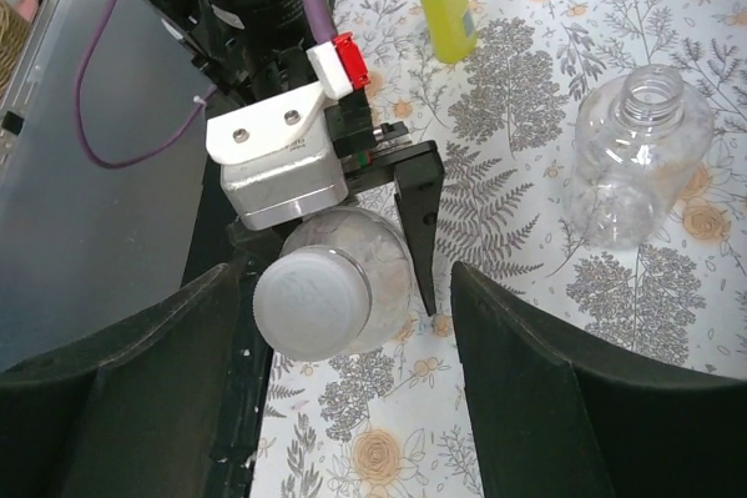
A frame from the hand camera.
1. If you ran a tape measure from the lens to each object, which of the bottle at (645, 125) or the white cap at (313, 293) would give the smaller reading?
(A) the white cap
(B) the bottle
(A) the white cap
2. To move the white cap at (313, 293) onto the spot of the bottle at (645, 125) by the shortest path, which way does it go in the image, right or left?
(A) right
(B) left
(A) right
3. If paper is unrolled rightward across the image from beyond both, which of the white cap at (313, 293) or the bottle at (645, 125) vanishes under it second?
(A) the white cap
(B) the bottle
(B) the bottle
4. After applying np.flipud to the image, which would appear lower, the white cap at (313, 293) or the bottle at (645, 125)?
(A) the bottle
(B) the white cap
(A) the bottle
